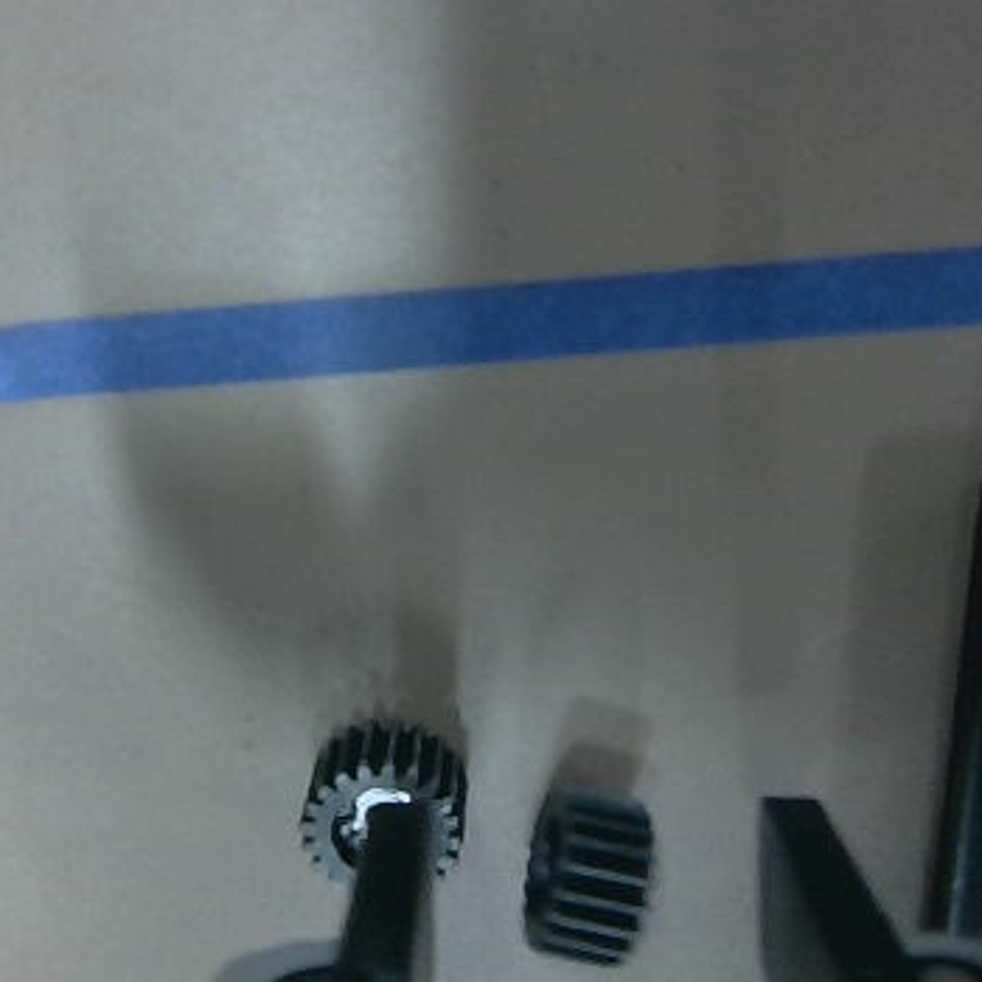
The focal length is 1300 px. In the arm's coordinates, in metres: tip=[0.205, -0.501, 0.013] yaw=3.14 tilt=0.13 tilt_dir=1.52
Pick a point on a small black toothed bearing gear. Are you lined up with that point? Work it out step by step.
Small black toothed bearing gear: pixel (587, 879)
Spot straight below the gripper: (589, 832)
Gap right in the picture ≈ 0.000 m
Gap up in the picture ≈ -0.005 m
Picture right, in the arm's axes = (cos(yaw), sin(yaw)) = (cos(3.14), sin(3.14)) = (-1.000, 0.002)
Picture up, in the arm's axes = (-sin(yaw), cos(yaw)) = (-0.002, -1.000)
Move = gap right × picture right + gap up × picture up = 0.000 × (-1.000, 0.002) + (-0.005) × (-0.002, -1.000) = (0.000, 0.005) m
Target = tip + move = (0.205, -0.501) + (0.000, 0.005) = (0.205, -0.496) m
Length of the move = √(0.000² + 0.005²) = 0.005 m
Lined up (within 0.02 m)? 0.005 < 0.02, so yes
